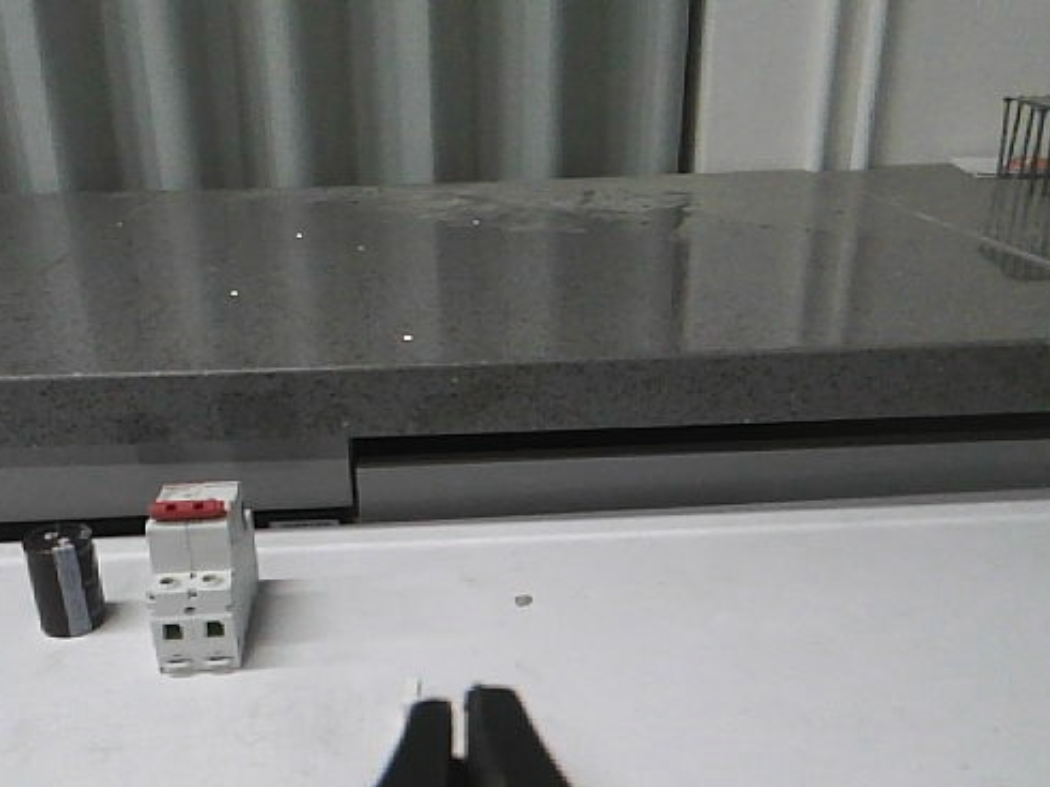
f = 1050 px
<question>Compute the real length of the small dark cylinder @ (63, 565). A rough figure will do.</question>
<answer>5 centimetres</answer>
